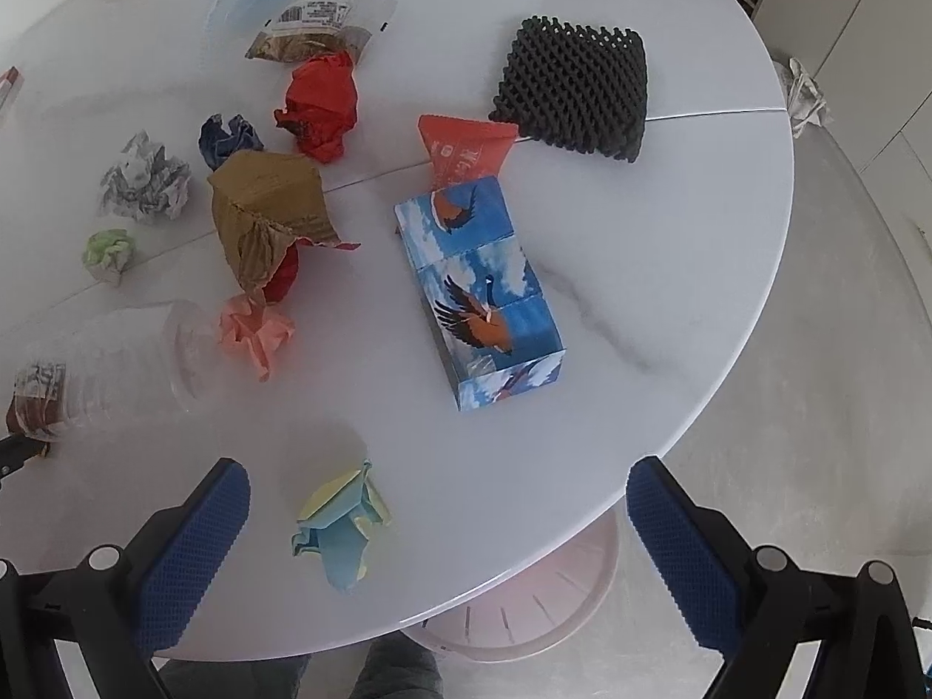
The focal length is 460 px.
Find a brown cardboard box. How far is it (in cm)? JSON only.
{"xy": [268, 211], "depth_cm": 20.4}
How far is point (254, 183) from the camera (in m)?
0.211
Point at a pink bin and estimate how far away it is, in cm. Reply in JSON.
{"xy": [535, 603], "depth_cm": 44.8}
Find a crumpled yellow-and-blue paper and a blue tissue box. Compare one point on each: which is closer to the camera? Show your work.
Crumpled yellow-and-blue paper: pixel (342, 521), depth ≈ 17.8 cm
Blue tissue box: pixel (475, 292), depth ≈ 20.0 cm
Depths: 17.8 < 20.0
Closer: crumpled yellow-and-blue paper
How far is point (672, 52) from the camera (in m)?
0.295
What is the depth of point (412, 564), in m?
0.194
